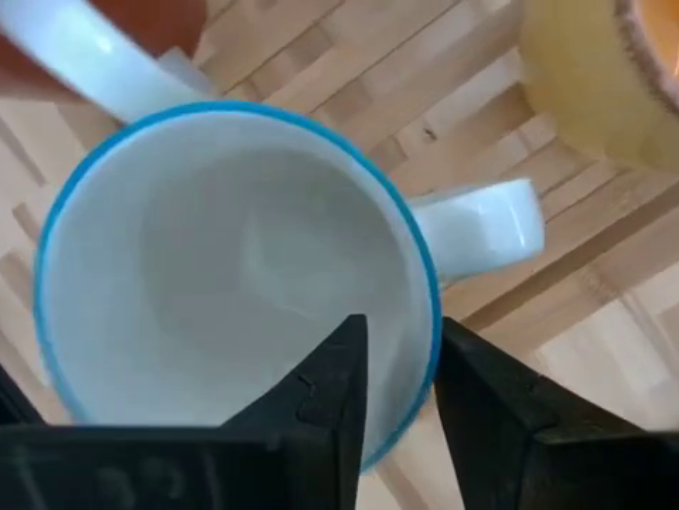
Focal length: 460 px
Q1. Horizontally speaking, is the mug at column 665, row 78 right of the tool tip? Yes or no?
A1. Yes

